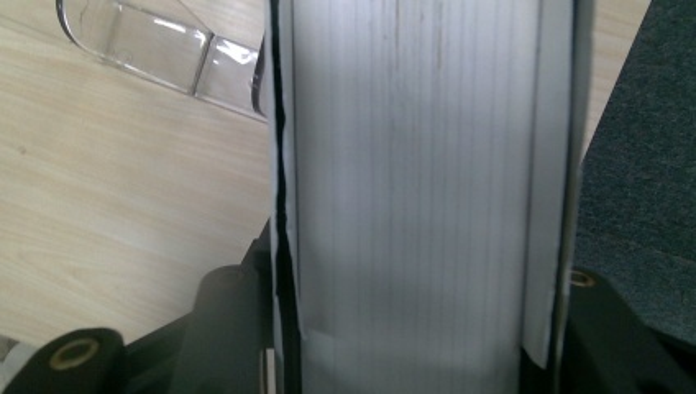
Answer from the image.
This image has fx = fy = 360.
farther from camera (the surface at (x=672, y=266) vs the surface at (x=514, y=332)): the surface at (x=672, y=266)
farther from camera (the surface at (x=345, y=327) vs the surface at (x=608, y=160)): the surface at (x=608, y=160)
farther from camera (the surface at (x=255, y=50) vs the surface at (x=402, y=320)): the surface at (x=255, y=50)
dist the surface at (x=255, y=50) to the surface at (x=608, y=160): 1.025m
